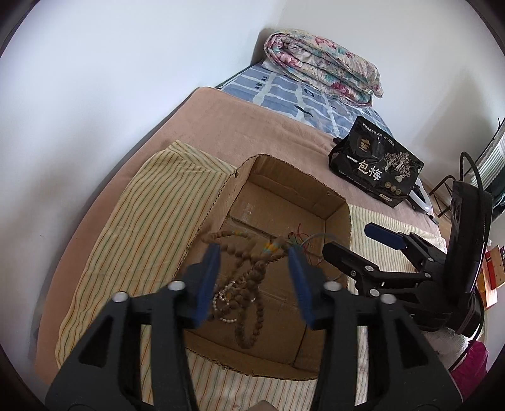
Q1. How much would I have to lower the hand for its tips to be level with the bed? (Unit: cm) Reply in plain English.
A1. The tool tip's height over the bed is 11.9 centimetres.

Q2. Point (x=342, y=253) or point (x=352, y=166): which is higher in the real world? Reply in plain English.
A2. Of point (x=342, y=253) and point (x=352, y=166), point (x=342, y=253) is higher.

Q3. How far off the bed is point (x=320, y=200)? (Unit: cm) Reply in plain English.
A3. Relative to the bed, the height of point (x=320, y=200) is 4.1 centimetres.

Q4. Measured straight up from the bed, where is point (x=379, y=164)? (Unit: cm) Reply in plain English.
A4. Relative to the bed, the height of point (x=379, y=164) is 7.7 centimetres.

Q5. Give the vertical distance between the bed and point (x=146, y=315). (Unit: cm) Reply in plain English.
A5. Point (x=146, y=315) is 15.0 centimetres above the bed.

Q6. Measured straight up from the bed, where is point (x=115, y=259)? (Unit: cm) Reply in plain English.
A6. Point (x=115, y=259) is 0.0 centimetres above the bed.

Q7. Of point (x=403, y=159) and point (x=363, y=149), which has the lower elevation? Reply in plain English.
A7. Of point (x=403, y=159) and point (x=363, y=149), point (x=363, y=149) is lower.

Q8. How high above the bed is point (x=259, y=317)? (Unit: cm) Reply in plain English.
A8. Point (x=259, y=317) is 1.8 centimetres above the bed.

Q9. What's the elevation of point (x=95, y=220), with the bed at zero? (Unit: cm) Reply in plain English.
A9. Point (x=95, y=220) is 0.0 centimetres above the bed.

